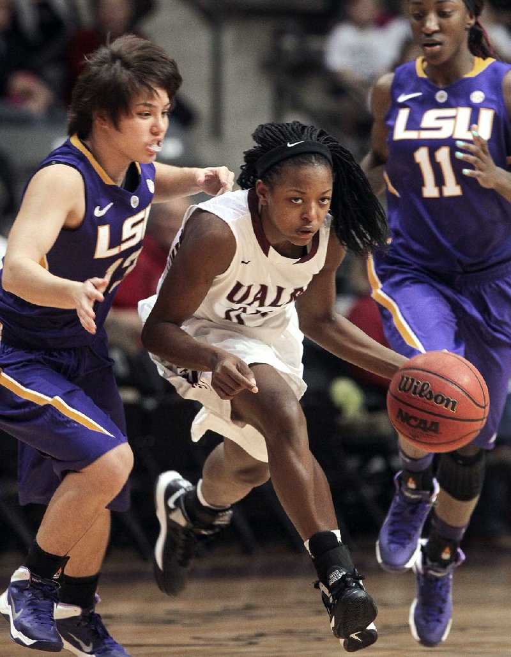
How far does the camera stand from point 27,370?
7.80 metres

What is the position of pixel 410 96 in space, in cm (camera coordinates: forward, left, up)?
(938, -61, 91)

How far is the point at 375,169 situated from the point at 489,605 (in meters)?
2.72

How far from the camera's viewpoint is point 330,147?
8102mm

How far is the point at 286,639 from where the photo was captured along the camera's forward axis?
380 inches

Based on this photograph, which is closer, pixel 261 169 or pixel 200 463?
pixel 261 169

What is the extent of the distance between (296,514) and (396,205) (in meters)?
2.48

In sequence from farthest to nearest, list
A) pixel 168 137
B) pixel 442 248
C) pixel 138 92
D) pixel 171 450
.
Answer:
pixel 168 137 → pixel 171 450 → pixel 442 248 → pixel 138 92

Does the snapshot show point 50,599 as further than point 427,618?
No

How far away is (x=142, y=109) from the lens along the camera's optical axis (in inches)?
303

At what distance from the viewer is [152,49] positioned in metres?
7.90

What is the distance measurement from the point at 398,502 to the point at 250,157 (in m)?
2.06

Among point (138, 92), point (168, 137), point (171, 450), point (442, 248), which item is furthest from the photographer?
point (168, 137)

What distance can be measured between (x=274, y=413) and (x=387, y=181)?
7.38ft

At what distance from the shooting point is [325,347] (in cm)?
877

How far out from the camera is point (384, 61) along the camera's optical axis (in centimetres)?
1995

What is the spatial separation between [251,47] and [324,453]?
23.7 feet

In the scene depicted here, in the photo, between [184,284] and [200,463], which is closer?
[184,284]

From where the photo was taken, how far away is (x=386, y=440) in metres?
15.3

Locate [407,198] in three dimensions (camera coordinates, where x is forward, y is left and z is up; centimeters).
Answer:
(941, -60, 51)

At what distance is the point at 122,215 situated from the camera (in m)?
7.91

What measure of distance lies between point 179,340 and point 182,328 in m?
0.65

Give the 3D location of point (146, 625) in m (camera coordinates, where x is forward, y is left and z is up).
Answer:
(10.38, 0.47, -1.29)
